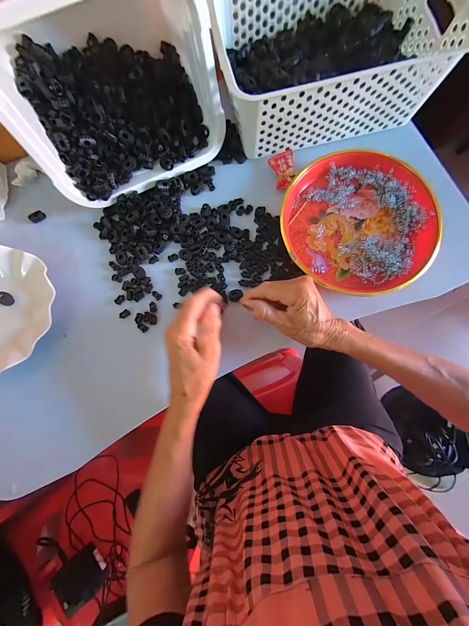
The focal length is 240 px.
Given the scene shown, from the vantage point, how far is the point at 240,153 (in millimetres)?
395

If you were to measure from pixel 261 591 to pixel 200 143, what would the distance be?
1.708ft

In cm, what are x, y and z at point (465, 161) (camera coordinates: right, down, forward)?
(121.9, -80.1, 125.9)

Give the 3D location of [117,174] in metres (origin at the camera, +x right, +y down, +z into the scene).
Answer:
(-0.179, -0.213, 0.367)

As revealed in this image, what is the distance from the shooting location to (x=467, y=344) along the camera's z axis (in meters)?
1.436

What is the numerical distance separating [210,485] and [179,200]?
45.8 centimetres

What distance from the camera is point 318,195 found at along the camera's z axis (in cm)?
37.3

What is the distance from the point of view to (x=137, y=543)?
27.2 cm

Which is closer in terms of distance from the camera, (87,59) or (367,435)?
(87,59)

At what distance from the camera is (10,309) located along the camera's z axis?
0.345 m

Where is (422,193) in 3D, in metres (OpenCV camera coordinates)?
(0.275, -0.174, 0.348)

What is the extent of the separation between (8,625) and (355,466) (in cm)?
78.0

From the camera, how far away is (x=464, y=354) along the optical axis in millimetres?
1467

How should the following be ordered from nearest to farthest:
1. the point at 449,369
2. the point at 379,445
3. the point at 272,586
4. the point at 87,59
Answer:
the point at 272,586 → the point at 449,369 → the point at 87,59 → the point at 379,445

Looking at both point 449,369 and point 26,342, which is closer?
point 449,369

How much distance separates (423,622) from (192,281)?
363 mm

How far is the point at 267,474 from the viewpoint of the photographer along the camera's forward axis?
317 millimetres

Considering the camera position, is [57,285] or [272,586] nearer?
[272,586]

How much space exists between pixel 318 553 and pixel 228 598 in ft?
0.288

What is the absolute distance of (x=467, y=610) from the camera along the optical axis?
0.473ft

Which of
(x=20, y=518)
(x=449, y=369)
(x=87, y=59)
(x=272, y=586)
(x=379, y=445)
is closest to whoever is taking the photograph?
(x=272, y=586)

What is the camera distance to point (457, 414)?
0.274 metres

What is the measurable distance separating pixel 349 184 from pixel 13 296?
53.5 centimetres
